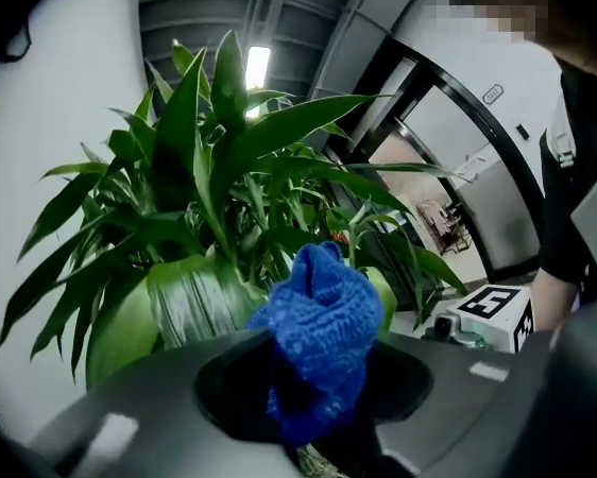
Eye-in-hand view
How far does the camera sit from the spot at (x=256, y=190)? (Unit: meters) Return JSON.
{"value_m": 0.254}
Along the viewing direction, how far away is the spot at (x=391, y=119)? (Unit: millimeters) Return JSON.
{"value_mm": 1772}
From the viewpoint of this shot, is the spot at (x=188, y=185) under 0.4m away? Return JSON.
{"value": true}
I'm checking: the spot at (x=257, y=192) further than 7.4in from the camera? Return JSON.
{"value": true}
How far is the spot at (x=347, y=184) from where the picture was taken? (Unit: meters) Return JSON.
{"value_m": 0.301}
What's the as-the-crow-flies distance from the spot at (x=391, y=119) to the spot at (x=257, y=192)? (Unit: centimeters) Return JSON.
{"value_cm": 261.9}
